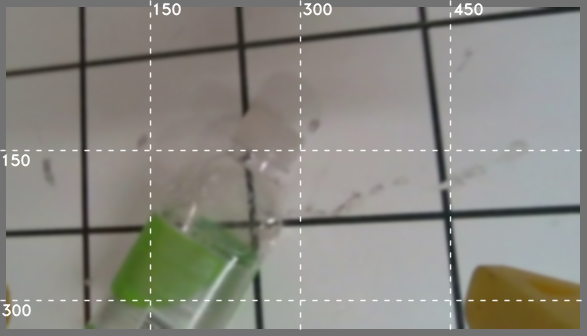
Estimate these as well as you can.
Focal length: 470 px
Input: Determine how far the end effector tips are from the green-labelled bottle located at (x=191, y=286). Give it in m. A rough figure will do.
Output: The straight-line distance between the gripper tips and the green-labelled bottle located at (x=191, y=286) is 0.12 metres.
